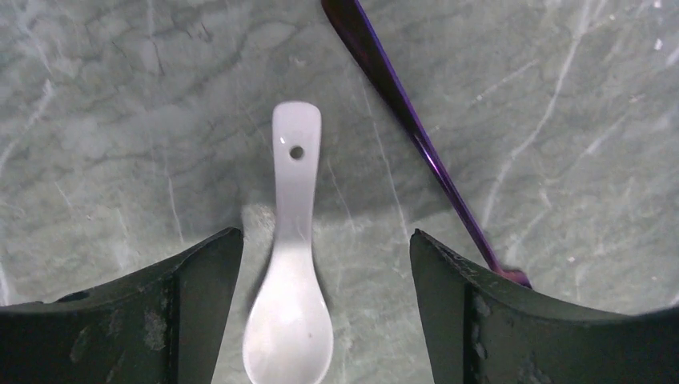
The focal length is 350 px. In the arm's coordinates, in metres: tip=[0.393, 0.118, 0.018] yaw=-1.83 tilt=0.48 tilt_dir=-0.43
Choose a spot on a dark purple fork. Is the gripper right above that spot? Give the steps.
Dark purple fork: pixel (415, 135)
Where the gripper would land: (323, 225)
Gap right in the image ~ 0.038 m
Gap up in the image ~ 0.042 m
Image right, in the arm's axes = (cos(yaw), sin(yaw)) = (cos(-1.83), sin(-1.83)) = (-0.256, -0.967)
Image up, in the arm's axes = (-sin(yaw), cos(yaw)) = (0.967, -0.256)
Move = gap right * image right + gap up * image up = 0.038 * (-0.256, -0.967) + 0.042 * (0.967, -0.256) = (0.031, -0.047) m
Goal = tip + move = (0.393, 0.118) + (0.031, -0.047) = (0.424, 0.071) m
Distance to move = sqrt(0.031**2 + (-0.047)**2) = 0.056 m
Lined up (within 0.02 m)? 0.056 >= 0.02, so no
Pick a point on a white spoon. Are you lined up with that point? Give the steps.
White spoon: pixel (292, 276)
Where the gripper would land: (323, 225)
Gap right in the image ~ -0.014 m
Gap up in the image ~ -0.023 m
Image right, in the arm's axes = (cos(yaw), sin(yaw)) = (cos(-1.83), sin(-1.83)) = (-0.256, -0.967)
Image up, in the arm's axes = (-sin(yaw), cos(yaw)) = (0.967, -0.256)
Move = gap right * image right + gap up * image up = -0.014 * (-0.256, -0.967) + (-0.023) * (0.967, -0.256) = (-0.019, 0.019) m
Goal = tip + move = (0.393, 0.118) + (-0.019, 0.019) = (0.374, 0.137) m
Distance to move = sqrt((-0.019)**2 + 0.019**2) = 0.027 m
Lined up (within 0.02 m)? 0.027 >= 0.02, so no
